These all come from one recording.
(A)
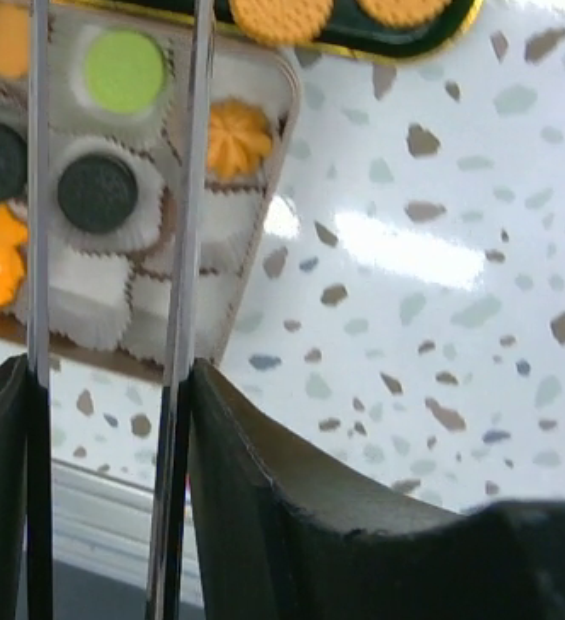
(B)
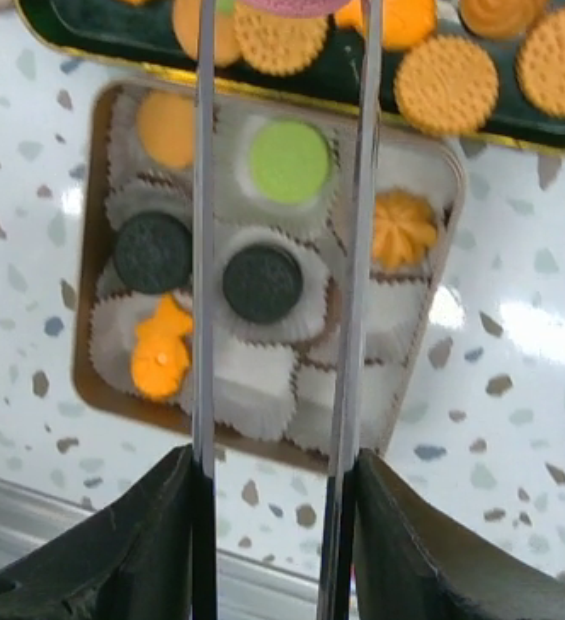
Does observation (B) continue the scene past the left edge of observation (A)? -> Yes
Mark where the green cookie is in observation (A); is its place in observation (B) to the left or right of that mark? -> Right
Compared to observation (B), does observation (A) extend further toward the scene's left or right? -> Right
